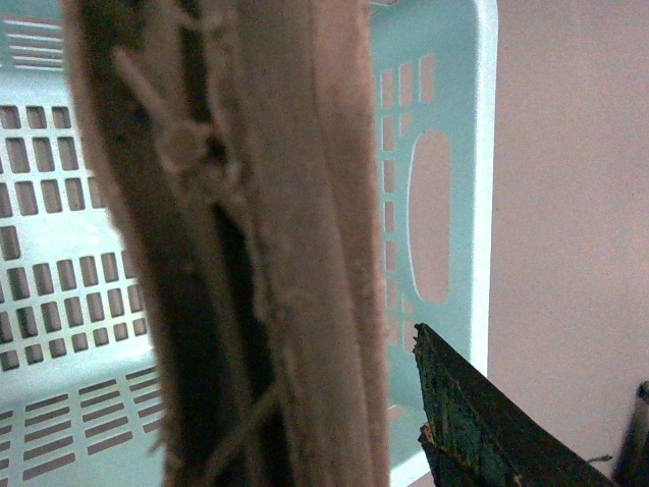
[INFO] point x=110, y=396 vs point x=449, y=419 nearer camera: point x=449, y=419
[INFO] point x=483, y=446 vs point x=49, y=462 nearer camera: point x=483, y=446
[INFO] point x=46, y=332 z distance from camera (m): 0.250
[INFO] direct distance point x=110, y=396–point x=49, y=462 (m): 0.045
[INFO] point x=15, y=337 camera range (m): 0.241
